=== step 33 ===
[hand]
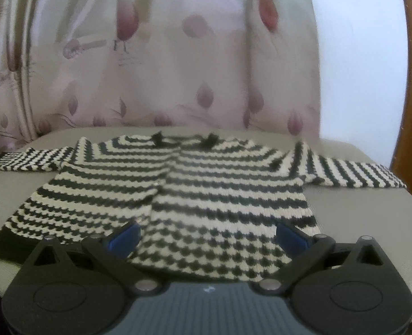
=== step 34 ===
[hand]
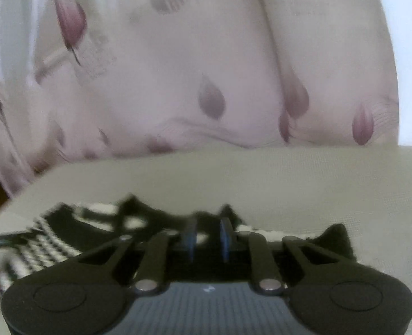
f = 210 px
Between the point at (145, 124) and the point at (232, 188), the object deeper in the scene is the point at (145, 124).
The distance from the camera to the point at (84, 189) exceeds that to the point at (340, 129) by 7 centimeters.
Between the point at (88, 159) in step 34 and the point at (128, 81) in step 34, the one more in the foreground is the point at (128, 81) in step 34.
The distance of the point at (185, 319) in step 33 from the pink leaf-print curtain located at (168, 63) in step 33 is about 68 centimeters.
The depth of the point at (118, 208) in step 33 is 28 centimeters.
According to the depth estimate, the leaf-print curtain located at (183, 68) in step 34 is 38 centimeters from the camera.
